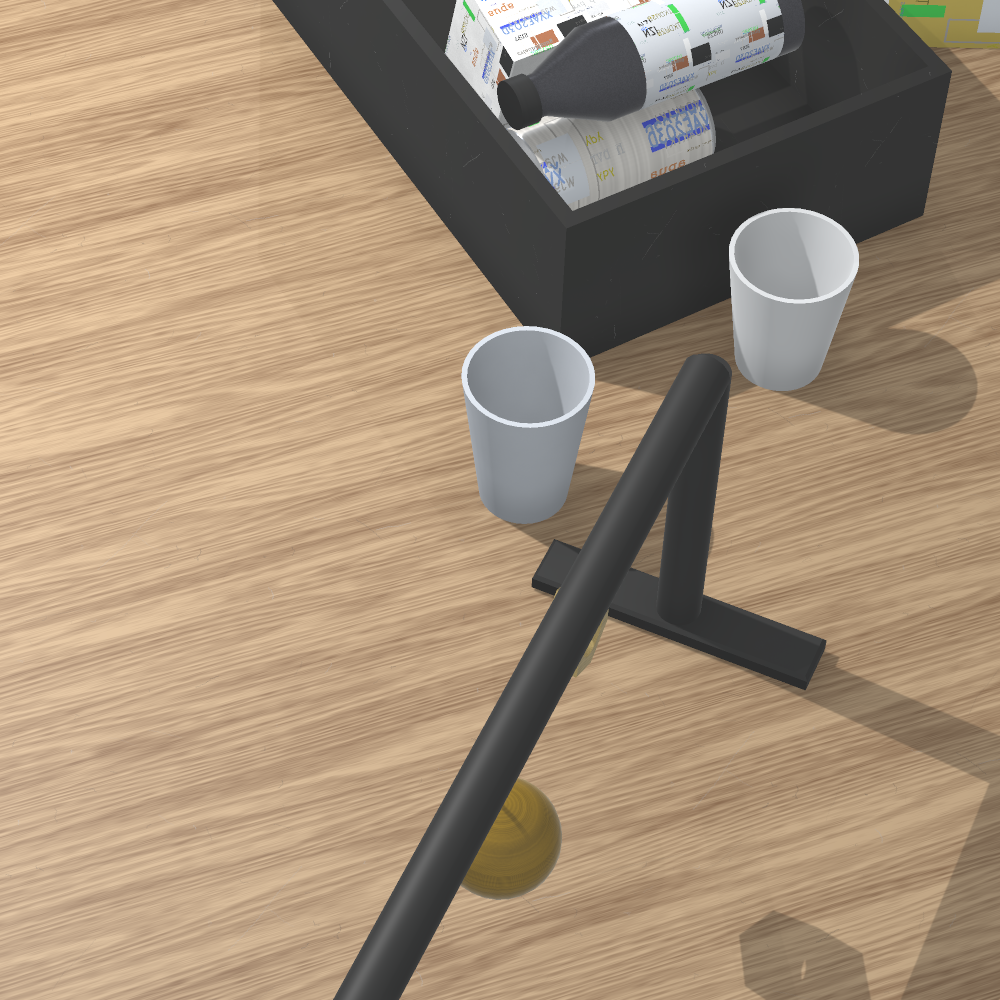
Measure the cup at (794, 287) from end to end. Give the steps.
Actual size: about 10.5 cm
Edges: (794, 208), (794, 389)
Size in the image = 389 - 208 = 181 px
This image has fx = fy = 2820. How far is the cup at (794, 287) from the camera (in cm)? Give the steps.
Depth = focal length * actual size / size in the image = 2820 * 10.5 / 181 = 163.6 cm
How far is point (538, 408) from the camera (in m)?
1.57
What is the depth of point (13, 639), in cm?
151.8
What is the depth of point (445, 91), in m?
1.63
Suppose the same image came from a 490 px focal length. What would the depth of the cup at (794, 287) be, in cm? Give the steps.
Depth = focal length * actual size / size in the image = 490 * 10.5 / 181 = 28.4 cm
